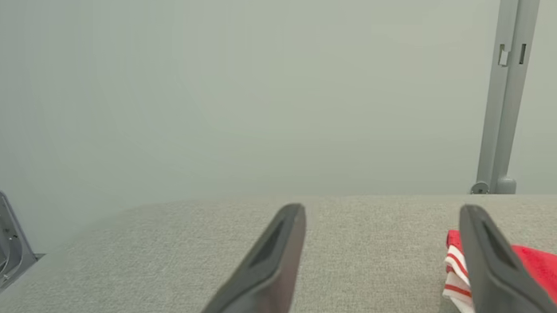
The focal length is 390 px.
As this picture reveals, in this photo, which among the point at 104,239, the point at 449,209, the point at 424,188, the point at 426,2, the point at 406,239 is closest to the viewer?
the point at 406,239

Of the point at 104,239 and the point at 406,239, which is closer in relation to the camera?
the point at 406,239

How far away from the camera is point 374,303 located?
27.7 centimetres

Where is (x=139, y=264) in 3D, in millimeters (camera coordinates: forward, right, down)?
(382, -123, 99)

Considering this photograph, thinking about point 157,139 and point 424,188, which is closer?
point 424,188

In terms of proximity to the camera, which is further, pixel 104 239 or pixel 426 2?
pixel 426 2

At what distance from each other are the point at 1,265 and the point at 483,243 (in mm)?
1132

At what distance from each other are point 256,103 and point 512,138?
0.491m

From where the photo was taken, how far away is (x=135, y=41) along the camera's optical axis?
0.744 metres

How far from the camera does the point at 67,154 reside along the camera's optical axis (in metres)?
0.857

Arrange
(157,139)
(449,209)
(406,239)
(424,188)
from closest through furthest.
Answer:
1. (406,239)
2. (449,209)
3. (424,188)
4. (157,139)

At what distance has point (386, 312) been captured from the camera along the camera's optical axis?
10.48 inches

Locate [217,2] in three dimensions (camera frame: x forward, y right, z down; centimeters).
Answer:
(69.6, -9.2, -24.8)

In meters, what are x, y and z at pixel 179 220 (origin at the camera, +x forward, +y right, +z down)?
(0.455, -0.104, 0.071)

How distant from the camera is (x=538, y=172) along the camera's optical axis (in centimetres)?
70.1

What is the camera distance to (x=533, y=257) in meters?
0.233

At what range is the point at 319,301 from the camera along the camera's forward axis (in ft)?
0.949

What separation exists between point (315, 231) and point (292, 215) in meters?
0.292

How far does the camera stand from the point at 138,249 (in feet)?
1.338

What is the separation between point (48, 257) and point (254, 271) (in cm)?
43.5

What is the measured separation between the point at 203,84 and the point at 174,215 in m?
0.342

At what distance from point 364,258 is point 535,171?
1.908ft

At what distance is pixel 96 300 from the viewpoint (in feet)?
1.125
